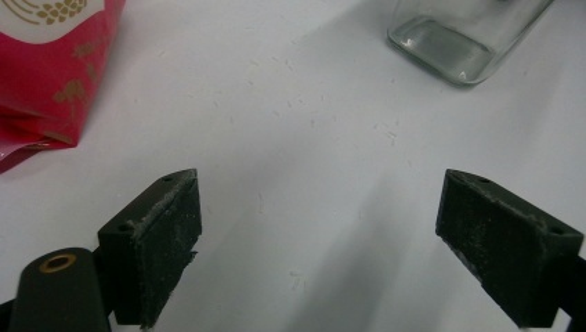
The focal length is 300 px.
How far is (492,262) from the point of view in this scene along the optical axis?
74mm

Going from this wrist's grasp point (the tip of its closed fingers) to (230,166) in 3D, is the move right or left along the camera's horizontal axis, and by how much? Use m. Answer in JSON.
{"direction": "left", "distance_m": 0.038}

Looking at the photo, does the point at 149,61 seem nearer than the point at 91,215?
No

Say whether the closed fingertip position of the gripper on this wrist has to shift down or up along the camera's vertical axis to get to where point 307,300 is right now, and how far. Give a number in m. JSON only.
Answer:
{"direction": "down", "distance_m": 0.042}

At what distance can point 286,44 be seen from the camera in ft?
0.620

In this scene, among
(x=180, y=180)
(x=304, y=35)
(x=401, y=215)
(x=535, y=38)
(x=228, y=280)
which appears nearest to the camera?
(x=180, y=180)

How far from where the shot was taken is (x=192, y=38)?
0.593 feet

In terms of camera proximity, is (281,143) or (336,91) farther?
(336,91)

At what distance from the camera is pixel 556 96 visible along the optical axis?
201 millimetres

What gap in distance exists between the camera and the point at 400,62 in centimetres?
19.5

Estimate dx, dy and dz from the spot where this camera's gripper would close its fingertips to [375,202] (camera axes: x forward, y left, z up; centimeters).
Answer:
(2.1, -2.7, -0.9)

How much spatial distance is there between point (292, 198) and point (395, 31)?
160 millimetres

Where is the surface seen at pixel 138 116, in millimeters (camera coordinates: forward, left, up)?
(142, 73, 23)

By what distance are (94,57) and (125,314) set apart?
10.9 centimetres

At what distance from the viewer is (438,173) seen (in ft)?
0.490

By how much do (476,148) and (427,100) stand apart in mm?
39

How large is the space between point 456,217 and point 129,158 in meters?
0.127

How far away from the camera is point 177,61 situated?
167 millimetres

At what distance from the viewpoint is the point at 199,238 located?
0.377 feet

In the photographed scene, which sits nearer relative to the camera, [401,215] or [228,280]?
[228,280]

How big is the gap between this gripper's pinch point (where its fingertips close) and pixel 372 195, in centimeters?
3.5

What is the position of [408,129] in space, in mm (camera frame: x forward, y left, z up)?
(163, -63, 20)

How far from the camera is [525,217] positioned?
0.066 m

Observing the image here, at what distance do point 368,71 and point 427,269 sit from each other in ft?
0.390

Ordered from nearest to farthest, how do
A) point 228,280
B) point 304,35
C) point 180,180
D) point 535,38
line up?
point 180,180 < point 228,280 < point 304,35 < point 535,38

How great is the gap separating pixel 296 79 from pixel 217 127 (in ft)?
0.185

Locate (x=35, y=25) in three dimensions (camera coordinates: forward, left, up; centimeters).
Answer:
(9.6, 8.3, 4.5)
